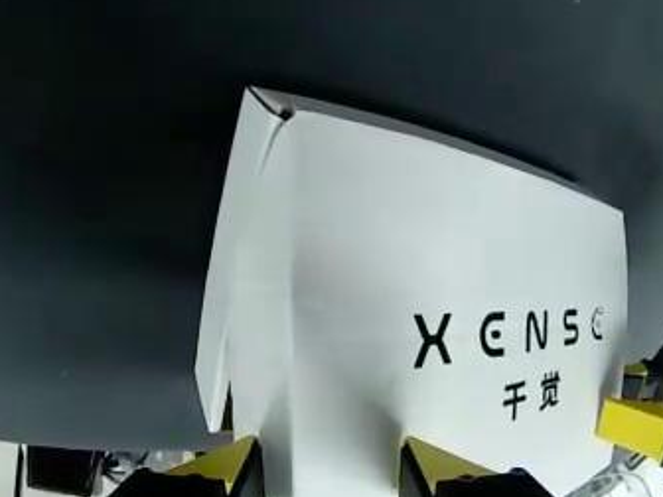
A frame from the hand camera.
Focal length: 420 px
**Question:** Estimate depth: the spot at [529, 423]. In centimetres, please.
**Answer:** About 15 centimetres

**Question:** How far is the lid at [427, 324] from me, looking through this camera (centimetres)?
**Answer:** About 13 centimetres

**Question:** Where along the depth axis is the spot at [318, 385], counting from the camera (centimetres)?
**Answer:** About 11 centimetres

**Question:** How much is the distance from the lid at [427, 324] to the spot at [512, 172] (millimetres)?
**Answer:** About 68 millimetres

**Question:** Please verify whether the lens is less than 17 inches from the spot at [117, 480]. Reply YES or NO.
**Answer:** NO

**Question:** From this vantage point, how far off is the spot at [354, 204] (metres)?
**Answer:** About 0.12 metres

